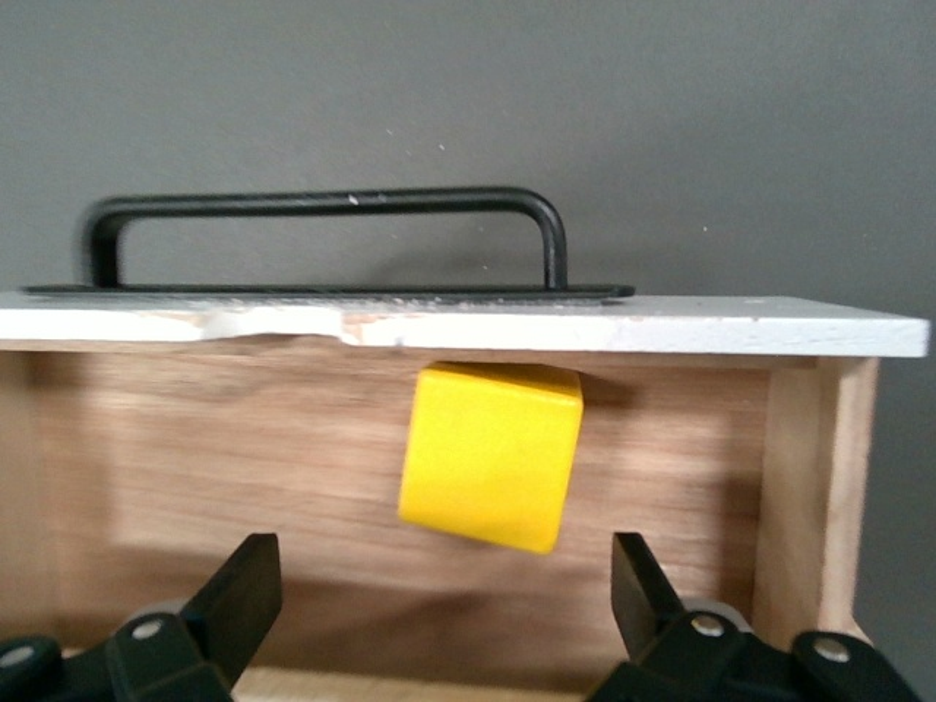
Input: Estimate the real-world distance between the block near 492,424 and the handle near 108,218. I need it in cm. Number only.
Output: 14.4
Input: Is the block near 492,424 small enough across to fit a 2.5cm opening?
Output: No.
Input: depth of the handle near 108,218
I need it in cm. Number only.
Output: 18.6
